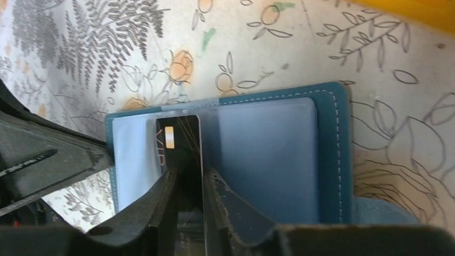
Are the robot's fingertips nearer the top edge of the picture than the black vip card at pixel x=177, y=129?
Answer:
no
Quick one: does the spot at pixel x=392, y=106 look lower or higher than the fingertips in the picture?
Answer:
higher
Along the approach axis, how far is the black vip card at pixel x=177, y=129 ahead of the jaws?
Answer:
0.7 in
